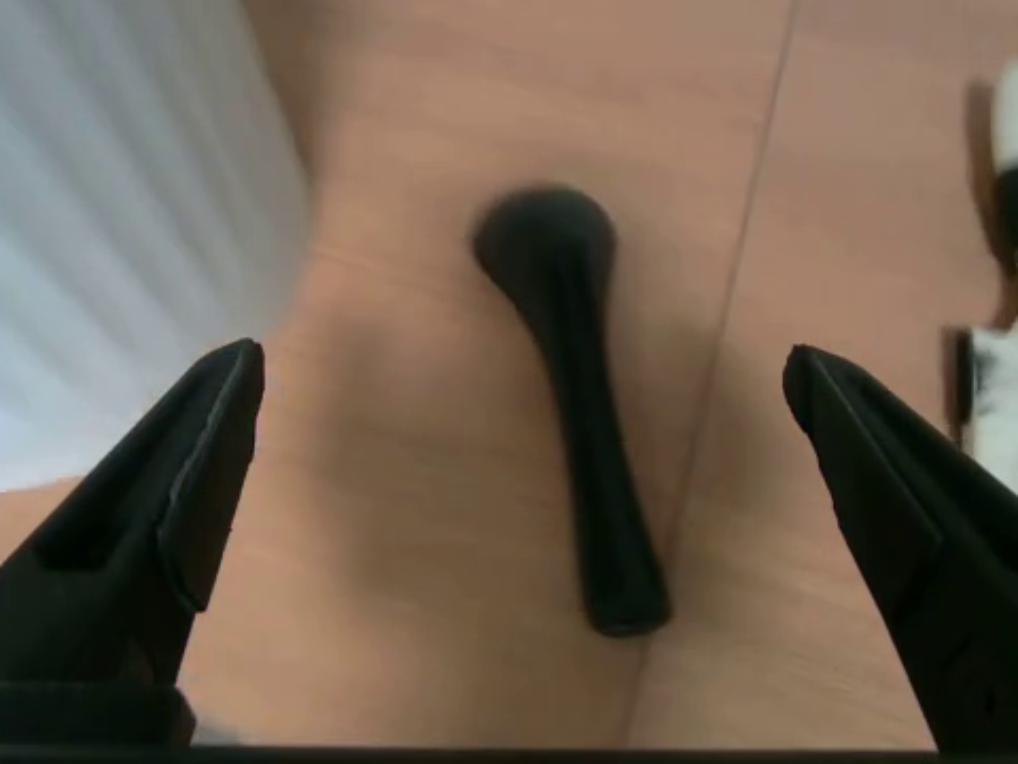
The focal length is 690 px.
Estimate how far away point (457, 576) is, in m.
0.181
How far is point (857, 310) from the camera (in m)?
0.220
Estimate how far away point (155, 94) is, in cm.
15.6
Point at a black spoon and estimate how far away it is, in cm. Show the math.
Location: (571, 404)
Edge pixels: (527, 190), (662, 625)
Size in pixels = √((662 − 527)² + (625 − 190)²) = 455 px
Real size ≈ 13.3 cm
Depth = focal length × real size / size in pixels = 690 × 13.3 / 455 = 20.2 cm
